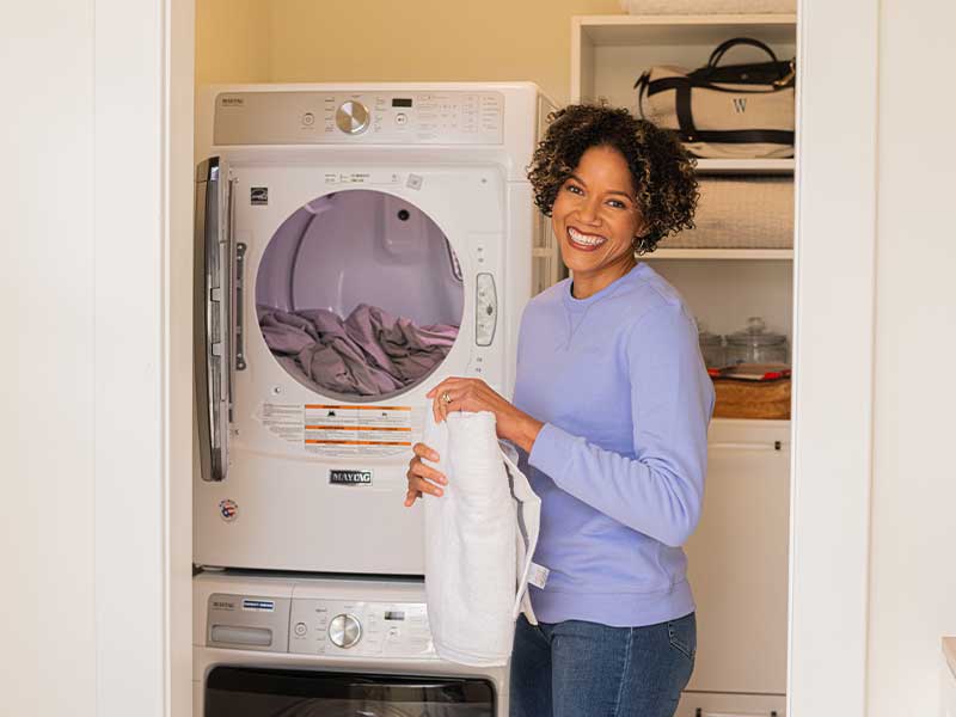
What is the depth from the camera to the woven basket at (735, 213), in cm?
302.7
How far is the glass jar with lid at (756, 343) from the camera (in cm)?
327.9
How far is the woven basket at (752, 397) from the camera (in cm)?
298.0
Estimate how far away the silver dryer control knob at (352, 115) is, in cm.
236.9
